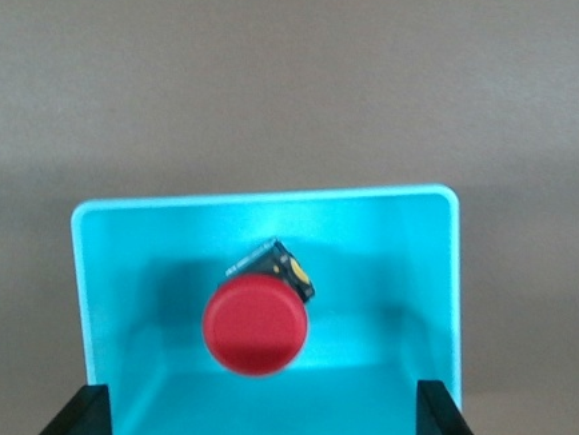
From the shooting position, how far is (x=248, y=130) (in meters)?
0.258

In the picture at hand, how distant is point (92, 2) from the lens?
0.818ft

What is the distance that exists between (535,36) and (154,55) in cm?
18.9

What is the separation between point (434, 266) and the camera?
0.705 feet

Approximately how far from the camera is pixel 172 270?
0.267 meters

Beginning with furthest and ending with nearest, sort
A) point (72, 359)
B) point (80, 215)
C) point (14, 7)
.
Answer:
1. point (72, 359)
2. point (14, 7)
3. point (80, 215)

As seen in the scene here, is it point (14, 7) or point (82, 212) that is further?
point (14, 7)

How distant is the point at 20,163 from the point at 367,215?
177mm

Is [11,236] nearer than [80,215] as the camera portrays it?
No

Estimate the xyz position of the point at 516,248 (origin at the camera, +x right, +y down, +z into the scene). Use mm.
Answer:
(118, 16, 266)

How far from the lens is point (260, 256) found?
0.792 ft

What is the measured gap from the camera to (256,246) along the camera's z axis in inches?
10.47

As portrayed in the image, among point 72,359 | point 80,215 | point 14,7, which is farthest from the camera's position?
point 72,359

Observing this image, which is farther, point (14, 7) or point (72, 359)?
point (72, 359)

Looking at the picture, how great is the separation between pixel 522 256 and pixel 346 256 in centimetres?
9.2

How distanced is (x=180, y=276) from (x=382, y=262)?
0.341 feet

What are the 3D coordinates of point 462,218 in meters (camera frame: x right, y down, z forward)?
(0.088, 0.000, 0.263)

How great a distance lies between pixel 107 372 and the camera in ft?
0.704

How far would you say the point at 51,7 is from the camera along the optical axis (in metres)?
0.250

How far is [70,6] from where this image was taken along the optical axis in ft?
0.819

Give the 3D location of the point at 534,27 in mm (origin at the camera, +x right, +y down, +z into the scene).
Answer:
(121, -94, 249)

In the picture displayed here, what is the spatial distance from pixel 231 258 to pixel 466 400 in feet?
0.482

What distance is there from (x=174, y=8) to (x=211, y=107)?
0.167 ft
